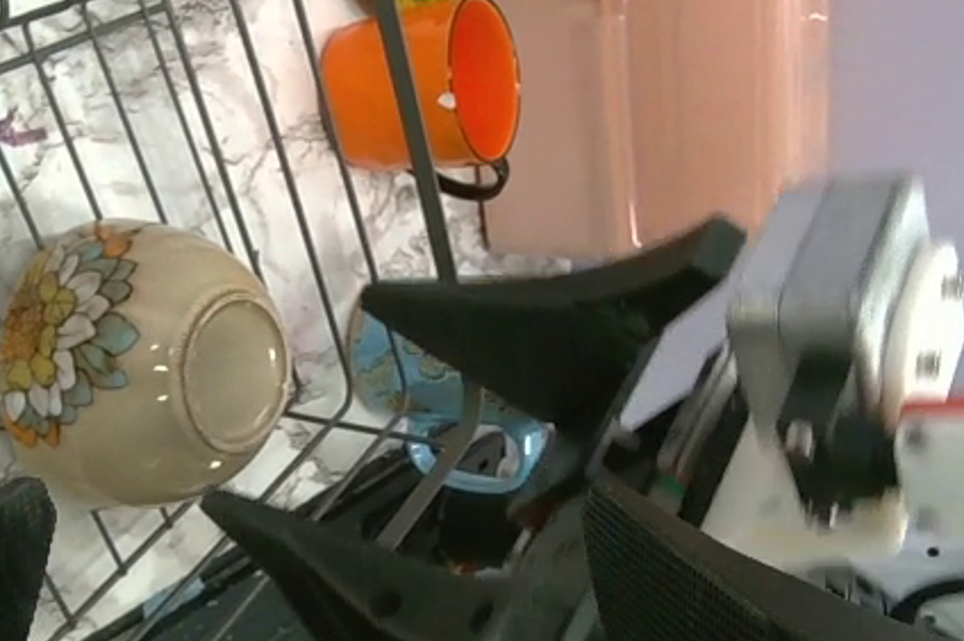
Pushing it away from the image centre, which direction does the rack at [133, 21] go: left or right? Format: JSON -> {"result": "left"}
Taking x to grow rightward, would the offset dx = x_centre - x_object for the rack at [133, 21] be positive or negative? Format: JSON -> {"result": "positive"}
